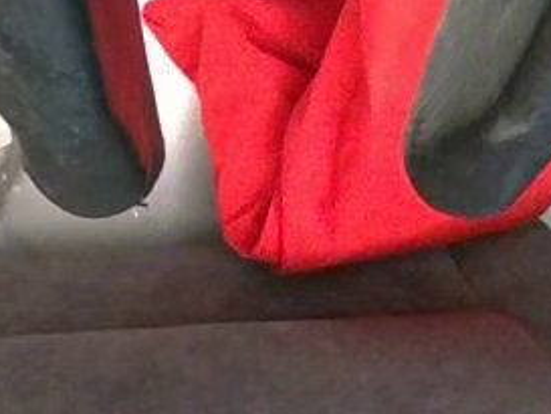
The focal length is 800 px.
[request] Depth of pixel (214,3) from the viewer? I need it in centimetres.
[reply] 66.4 cm
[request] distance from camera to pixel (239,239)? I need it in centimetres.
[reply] 67.4 cm
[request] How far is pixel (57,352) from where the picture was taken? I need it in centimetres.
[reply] 54.6 cm
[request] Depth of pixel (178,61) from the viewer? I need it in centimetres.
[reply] 71.1 cm
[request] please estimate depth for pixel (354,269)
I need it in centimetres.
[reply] 71.2 cm
